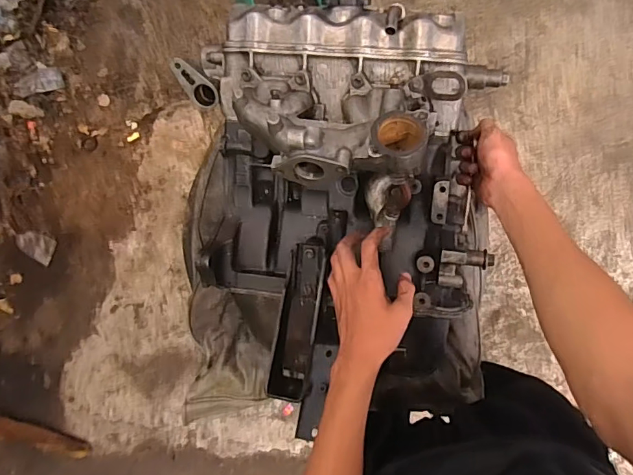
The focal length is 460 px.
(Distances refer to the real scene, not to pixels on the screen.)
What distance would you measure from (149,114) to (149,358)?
0.743 meters

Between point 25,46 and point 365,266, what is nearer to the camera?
point 365,266

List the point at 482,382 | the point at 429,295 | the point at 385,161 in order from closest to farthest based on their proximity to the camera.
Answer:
the point at 385,161, the point at 429,295, the point at 482,382

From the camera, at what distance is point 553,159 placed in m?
1.272

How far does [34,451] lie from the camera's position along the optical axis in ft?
4.624

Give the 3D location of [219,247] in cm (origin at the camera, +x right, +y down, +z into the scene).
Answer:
(-13.0, 1.3, 63.4)

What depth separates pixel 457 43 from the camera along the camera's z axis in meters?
0.555

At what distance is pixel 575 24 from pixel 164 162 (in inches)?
50.97

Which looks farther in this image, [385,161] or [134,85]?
[134,85]

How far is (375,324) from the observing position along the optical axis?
49.1 centimetres

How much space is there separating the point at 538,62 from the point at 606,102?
0.222m

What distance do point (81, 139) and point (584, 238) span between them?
5.033 feet

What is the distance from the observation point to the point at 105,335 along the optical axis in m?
1.417

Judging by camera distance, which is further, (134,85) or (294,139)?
(134,85)

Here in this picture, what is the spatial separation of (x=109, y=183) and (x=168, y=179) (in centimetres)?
18.7

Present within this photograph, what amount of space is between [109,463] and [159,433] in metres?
0.159

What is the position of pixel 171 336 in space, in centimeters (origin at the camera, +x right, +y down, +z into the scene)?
(-42.9, 29.3, 141.6)

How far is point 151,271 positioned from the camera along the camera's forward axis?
4.697ft

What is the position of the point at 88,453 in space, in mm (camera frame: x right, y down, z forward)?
(-646, 612, 1381)

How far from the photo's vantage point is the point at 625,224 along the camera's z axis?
1221 millimetres

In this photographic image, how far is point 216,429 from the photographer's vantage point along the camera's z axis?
1.342 m

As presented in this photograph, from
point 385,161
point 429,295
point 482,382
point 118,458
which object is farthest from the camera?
point 118,458

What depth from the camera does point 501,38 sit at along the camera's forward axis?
1.325 metres
